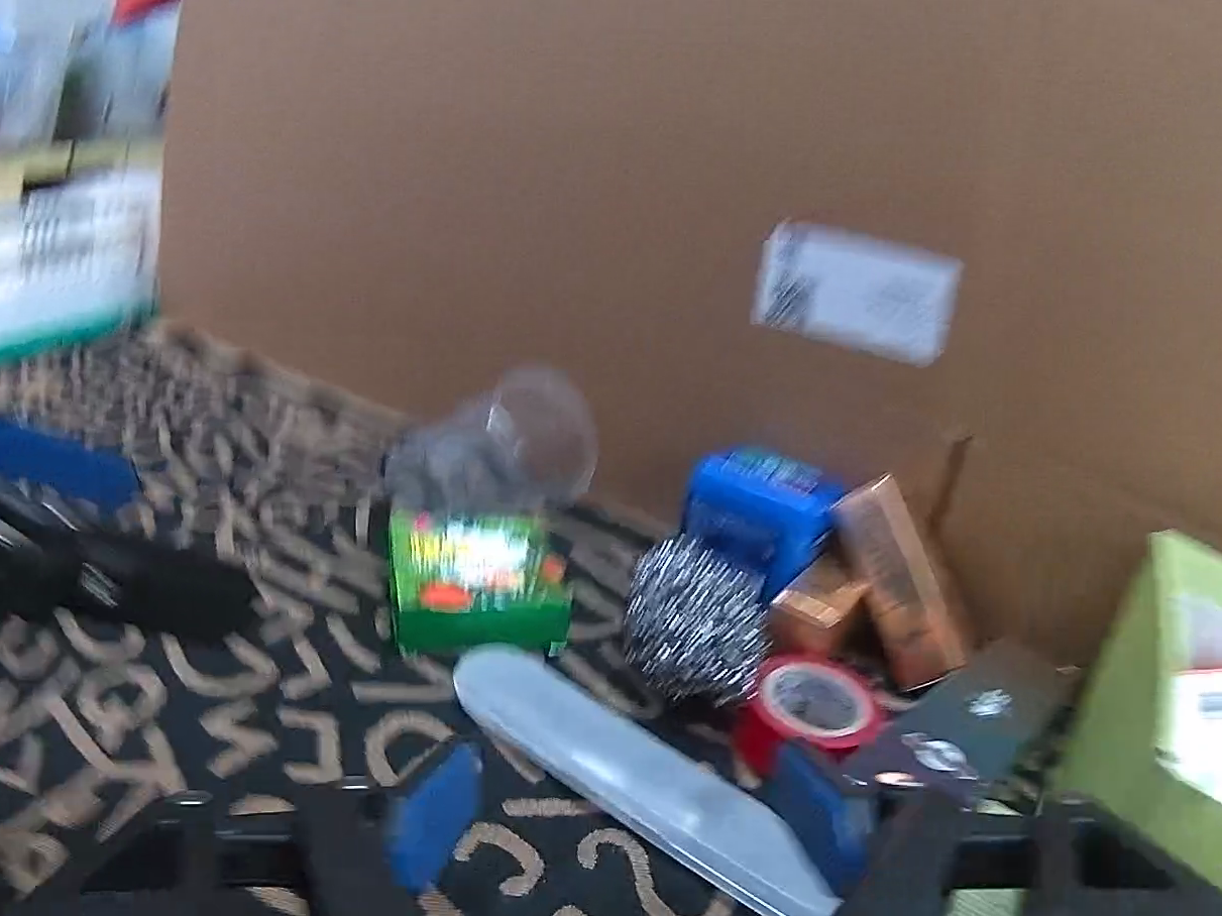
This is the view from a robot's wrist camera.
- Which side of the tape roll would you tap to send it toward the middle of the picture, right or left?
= right
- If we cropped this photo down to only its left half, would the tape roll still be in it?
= no
